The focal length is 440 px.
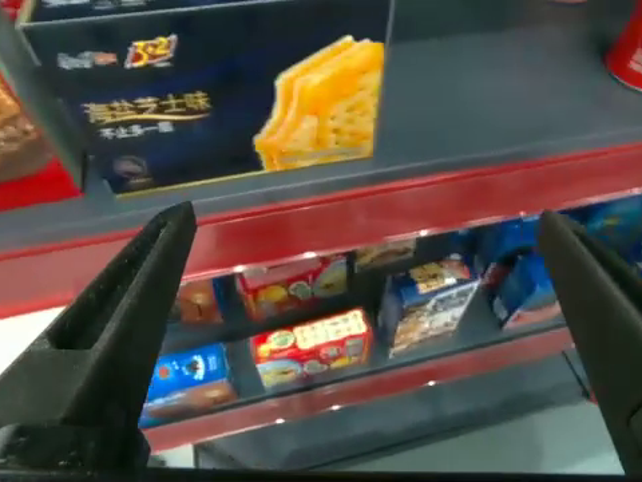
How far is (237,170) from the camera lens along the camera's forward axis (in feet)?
0.696

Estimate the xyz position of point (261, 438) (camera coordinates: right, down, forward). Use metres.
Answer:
(-0.110, 0.367, 0.812)

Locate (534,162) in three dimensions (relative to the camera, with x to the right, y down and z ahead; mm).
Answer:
(114, -42, 232)

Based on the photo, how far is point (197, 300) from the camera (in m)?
0.500

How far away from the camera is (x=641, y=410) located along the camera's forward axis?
0.081 metres

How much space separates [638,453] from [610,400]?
0.011 meters

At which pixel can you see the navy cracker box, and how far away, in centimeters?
(203, 87), 17.3 centimeters

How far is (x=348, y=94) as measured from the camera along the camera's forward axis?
19.0 centimetres

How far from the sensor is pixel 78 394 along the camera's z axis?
0.072 m

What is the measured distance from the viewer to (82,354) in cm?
7.8

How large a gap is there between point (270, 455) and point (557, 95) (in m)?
0.749

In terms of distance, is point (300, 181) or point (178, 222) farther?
point (300, 181)

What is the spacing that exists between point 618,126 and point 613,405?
22.5cm

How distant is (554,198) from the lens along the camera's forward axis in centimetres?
24.5

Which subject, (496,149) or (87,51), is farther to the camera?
(496,149)

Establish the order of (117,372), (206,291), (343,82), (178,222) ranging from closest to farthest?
(117,372)
(178,222)
(343,82)
(206,291)

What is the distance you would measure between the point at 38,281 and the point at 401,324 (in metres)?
0.336

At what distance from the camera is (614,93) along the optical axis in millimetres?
276
